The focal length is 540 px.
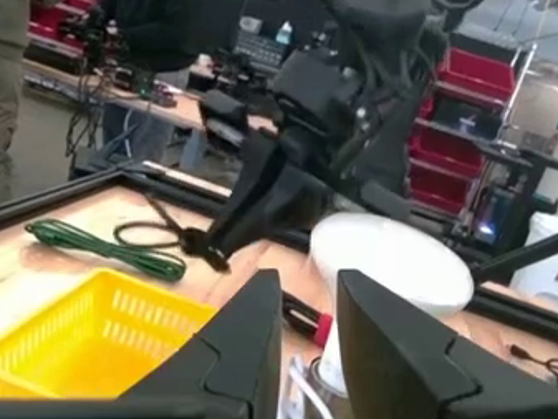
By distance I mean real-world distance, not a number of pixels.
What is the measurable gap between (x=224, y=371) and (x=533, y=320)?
795mm

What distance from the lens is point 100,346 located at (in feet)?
1.327

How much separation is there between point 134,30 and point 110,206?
151.6 cm

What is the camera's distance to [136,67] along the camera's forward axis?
213.8 centimetres

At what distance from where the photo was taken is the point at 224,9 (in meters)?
4.342

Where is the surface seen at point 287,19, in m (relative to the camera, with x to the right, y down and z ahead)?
(0.063, -1.544, 4.329)

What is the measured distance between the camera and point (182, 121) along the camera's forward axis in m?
1.973

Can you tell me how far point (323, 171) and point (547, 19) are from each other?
177.40 inches

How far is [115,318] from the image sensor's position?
408 millimetres

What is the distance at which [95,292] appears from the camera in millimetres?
399

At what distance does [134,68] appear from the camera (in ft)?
7.016

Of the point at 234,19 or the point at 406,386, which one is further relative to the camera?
the point at 234,19

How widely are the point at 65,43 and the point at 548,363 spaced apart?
220.6cm

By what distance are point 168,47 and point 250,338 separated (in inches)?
82.87

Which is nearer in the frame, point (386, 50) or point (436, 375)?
point (436, 375)

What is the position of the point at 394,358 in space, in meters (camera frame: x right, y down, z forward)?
(0.016, 0.020, 0.074)

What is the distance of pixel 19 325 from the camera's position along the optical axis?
0.318m

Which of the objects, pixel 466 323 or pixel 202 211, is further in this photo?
pixel 202 211

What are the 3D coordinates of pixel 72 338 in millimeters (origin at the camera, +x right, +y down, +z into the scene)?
(-147, 92, 377)

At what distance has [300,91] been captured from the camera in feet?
1.132

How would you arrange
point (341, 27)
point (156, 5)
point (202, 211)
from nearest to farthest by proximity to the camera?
point (341, 27) < point (202, 211) < point (156, 5)

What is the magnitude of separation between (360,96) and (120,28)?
195.0cm

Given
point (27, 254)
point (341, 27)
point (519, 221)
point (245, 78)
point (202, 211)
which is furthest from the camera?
point (519, 221)
